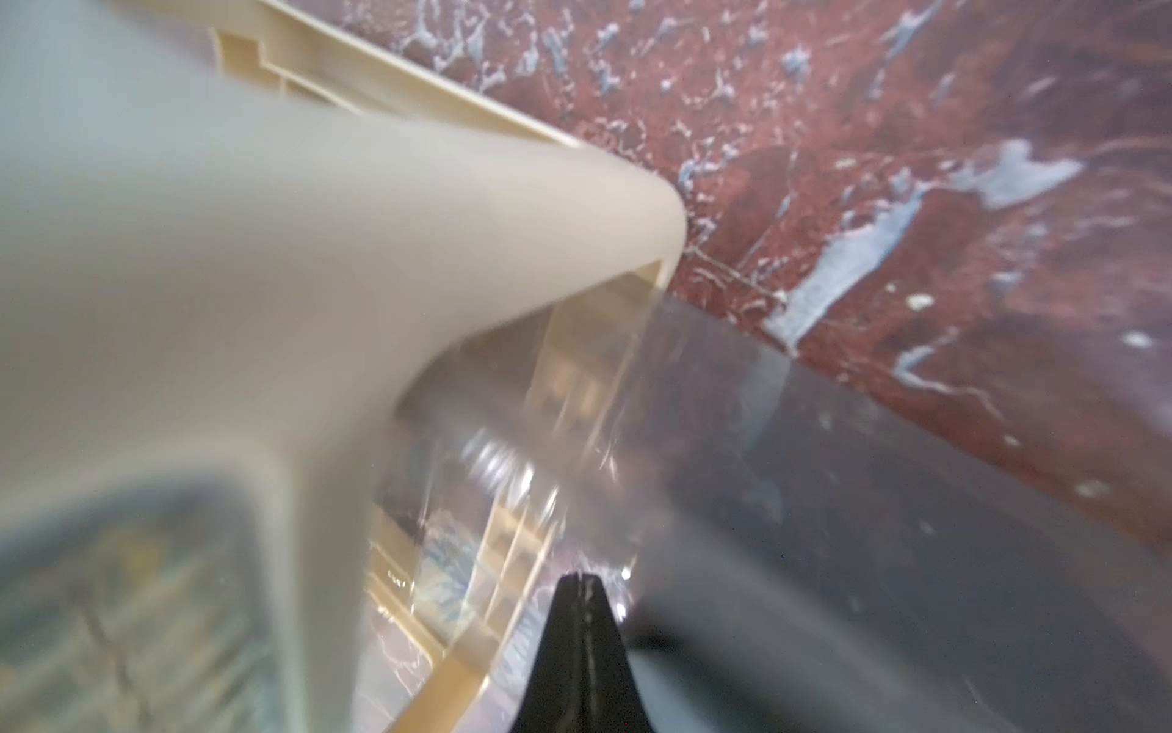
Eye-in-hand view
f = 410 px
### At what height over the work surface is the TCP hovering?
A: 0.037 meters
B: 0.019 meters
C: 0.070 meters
A

